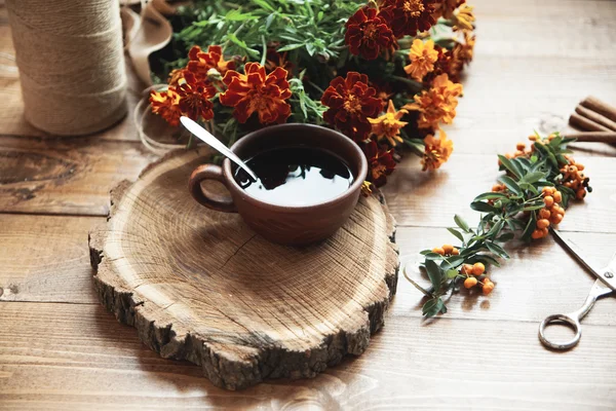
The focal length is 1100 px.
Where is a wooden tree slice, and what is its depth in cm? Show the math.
Location: (240, 282)
Endpoints: (89, 245), (382, 315)
Apparent size = √((382 − 89)² + (315 − 245)²) = 301 px
Actual size ≈ 20.4 cm
Depth = focal length × actual size ÷ apparent size = 1100 × 20.4 ÷ 301 = 74.6 cm
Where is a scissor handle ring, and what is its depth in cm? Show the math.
Location: (559, 321)
Endpoints: (539, 331), (581, 331)
Apparent size = 581 − 539 = 42 px
Actual size ≈ 2.9 cm
Depth = focal length × actual size ÷ apparent size = 1100 × 2.9 ÷ 42 = 76.0 cm
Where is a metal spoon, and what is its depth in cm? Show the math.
Location: (215, 144)
Endpoints: (180, 117), (257, 178)
Apparent size = √((257 − 180)² + (178 − 117)²) = 98 px
Actual size ≈ 6.8 cm
Depth = focal length × actual size ÷ apparent size = 1100 × 6.8 ÷ 98 = 76.3 cm
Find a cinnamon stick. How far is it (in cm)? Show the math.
Location: (585, 123)
Endpoints: (569, 118), (609, 131)
Apparent size = √((609 − 569)² + (131 − 118)²) = 42 px
Actual size ≈ 3.5 cm
Depth = focal length × actual size ÷ apparent size = 1100 × 3.5 ÷ 42 = 91.7 cm
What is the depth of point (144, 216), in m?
0.79
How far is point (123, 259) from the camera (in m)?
0.75
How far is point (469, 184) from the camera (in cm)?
87.4
